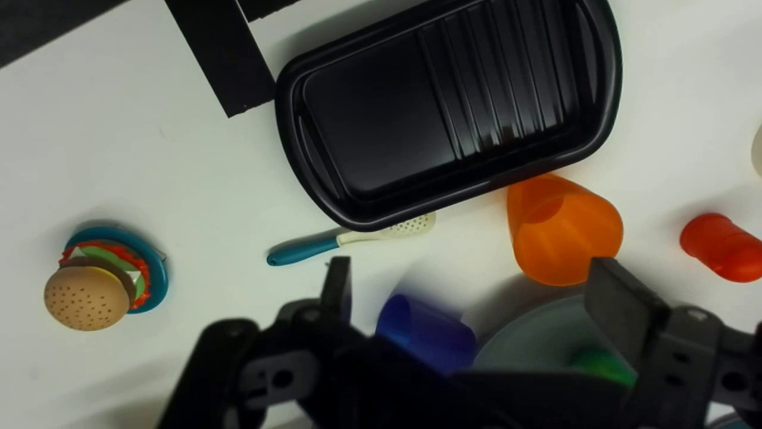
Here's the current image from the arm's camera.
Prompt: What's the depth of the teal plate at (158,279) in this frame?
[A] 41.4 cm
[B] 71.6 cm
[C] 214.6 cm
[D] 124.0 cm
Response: A

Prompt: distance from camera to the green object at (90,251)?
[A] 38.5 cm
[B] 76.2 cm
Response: A

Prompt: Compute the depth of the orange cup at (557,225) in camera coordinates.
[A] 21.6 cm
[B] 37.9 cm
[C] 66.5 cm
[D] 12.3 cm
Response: B

